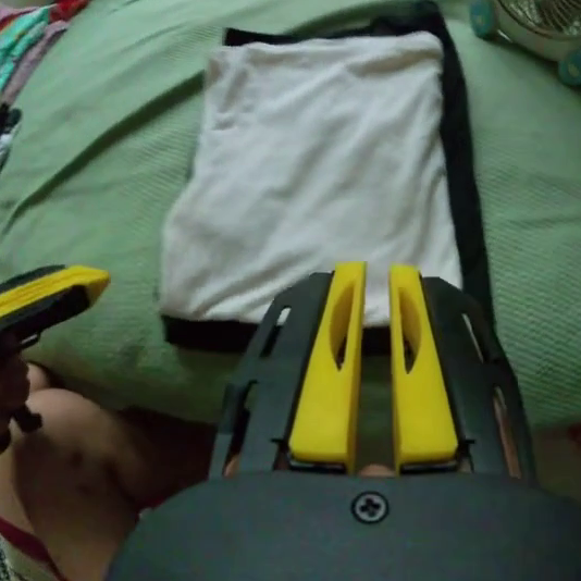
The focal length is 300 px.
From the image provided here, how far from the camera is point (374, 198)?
0.252 meters

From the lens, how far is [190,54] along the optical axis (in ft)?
1.360

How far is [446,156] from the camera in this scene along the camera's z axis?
24.8 centimetres

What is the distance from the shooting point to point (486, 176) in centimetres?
25.1

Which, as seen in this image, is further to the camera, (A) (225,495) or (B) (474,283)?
(B) (474,283)

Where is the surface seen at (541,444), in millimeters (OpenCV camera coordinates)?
(620, 428, 552)

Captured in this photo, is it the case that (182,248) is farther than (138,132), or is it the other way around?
(138,132)

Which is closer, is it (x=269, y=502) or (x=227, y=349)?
(x=269, y=502)

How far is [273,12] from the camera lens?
39.6 centimetres

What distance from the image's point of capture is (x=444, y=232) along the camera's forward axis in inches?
9.36

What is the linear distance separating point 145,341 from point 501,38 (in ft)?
2.104

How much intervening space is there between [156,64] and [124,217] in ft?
1.006

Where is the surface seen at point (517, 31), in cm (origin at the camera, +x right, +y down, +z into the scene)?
(30.1, -38.8, 25.6)

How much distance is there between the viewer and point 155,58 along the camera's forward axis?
43.6cm

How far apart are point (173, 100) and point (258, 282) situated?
0.307 metres

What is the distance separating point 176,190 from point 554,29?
549mm

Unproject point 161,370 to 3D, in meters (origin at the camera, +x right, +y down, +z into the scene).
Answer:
(-0.135, 0.081, 0.303)

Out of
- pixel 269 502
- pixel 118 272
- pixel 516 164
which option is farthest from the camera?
pixel 118 272

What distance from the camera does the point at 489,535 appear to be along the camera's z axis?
0.035 meters

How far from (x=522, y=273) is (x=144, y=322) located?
0.378 meters

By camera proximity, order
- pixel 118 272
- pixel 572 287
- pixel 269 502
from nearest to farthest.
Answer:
pixel 269 502 < pixel 572 287 < pixel 118 272

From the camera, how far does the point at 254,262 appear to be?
0.265 meters

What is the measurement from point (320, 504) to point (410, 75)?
362mm
